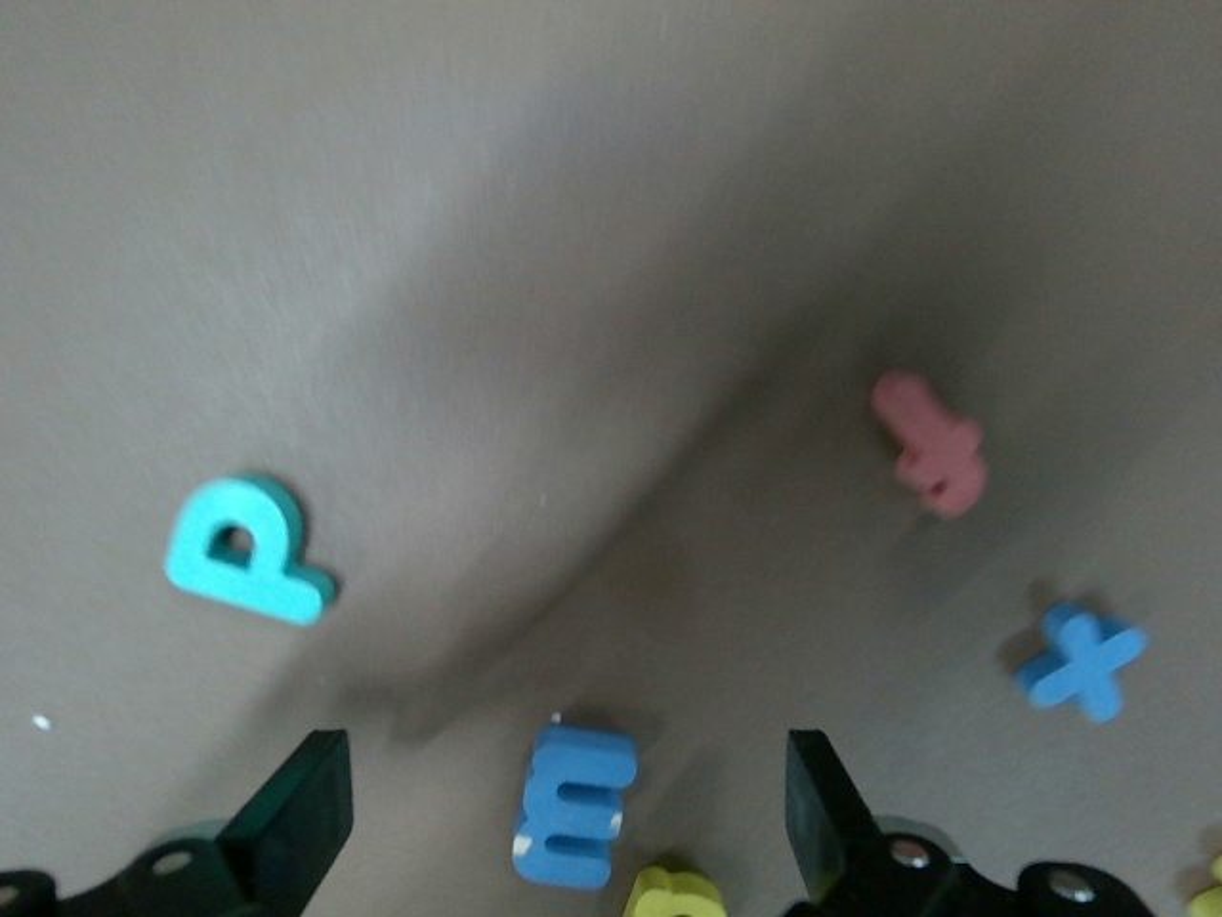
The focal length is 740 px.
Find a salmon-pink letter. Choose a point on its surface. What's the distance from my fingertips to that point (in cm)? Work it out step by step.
Where the fingertips would meet: at (570, 746), depth ≈ 16.4 cm
Salmon-pink letter: at (932, 442), depth ≈ 15.8 cm
Ahead = object depth - fingertip depth = 15.8 - 16.4 = -0.6 cm
Right of the fingertips ≈ 7.8 cm
Down from the fingertips ≈ -6.8 cm
Total distance = sqrt(ahead^2 + right^2 + down^2) = sqrt((-0.6)^2 + 7.8^2 + (-6.8)^2) = 10.4 cm
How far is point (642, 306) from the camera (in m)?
0.154
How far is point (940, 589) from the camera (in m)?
0.173
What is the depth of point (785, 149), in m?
0.150
